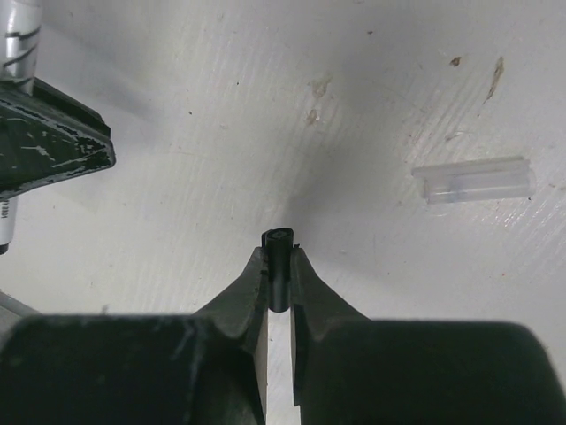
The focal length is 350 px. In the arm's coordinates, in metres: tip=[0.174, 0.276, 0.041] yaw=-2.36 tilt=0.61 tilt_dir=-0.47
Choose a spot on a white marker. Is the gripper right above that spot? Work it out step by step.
White marker: at (20, 17)
Going straight down, the gripper lands at: (291, 236)
Gap right in the image ≈ -0.065 m
Gap up in the image ≈ 0.085 m
Image right, in the arm's axes = (cos(yaw), sin(yaw)) = (cos(-2.36), sin(-2.36)) = (-0.710, -0.704)
Image up, in the arm's axes = (-sin(yaw), cos(yaw)) = (0.704, -0.710)
Move = gap right × image right + gap up × image up = -0.065 × (-0.710, -0.704) + 0.085 × (0.704, -0.710) = (0.106, -0.015) m
Target = tip + move = (0.174, 0.276) + (0.106, -0.015) = (0.280, 0.261) m
Distance to move = √(0.106² + (-0.015)²) = 0.107 m
Lined up (within 0.02 m)? 0.107 ≥ 0.02, so no
